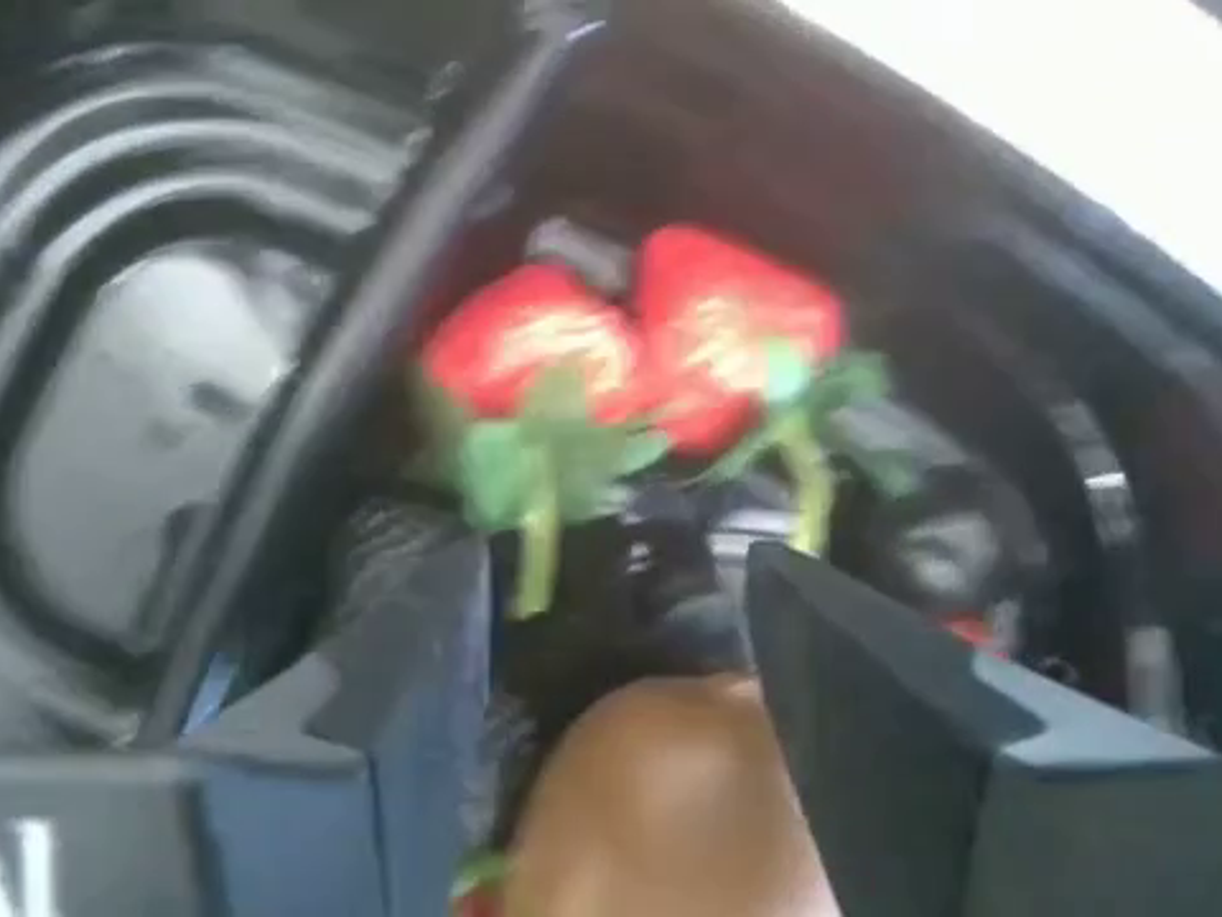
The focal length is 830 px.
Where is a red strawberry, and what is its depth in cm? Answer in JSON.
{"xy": [724, 304], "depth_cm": 11.6}
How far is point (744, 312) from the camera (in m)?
0.116
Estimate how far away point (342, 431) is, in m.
0.102
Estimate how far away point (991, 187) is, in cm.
10.2
